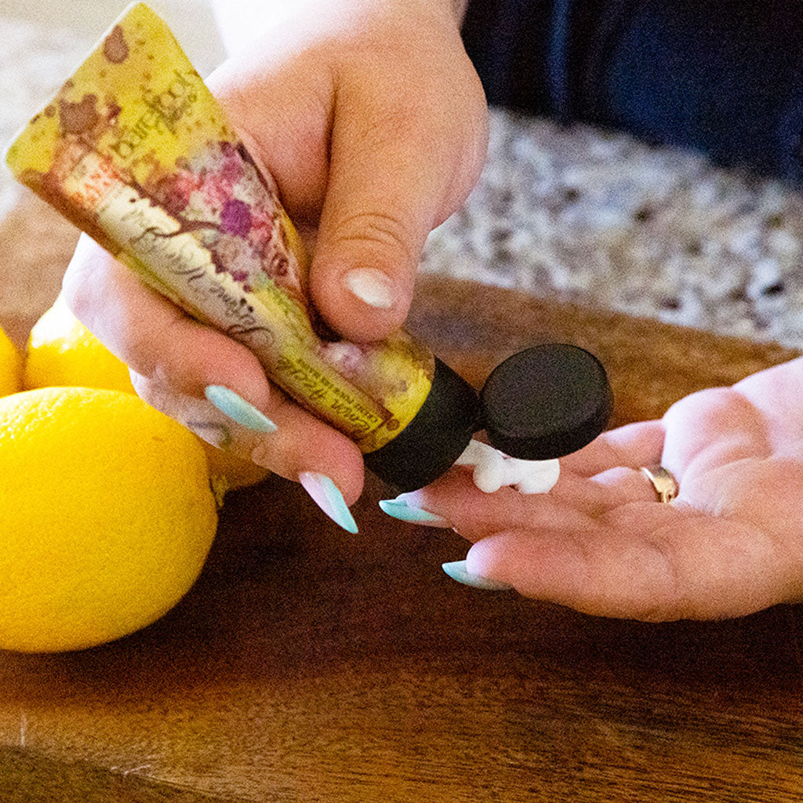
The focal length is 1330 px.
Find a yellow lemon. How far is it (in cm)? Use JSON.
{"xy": [110, 372], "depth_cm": 33.4}
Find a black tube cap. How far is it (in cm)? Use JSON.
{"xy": [430, 434], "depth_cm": 27.8}
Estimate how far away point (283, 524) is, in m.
0.346
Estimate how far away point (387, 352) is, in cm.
27.3
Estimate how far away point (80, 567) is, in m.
0.288
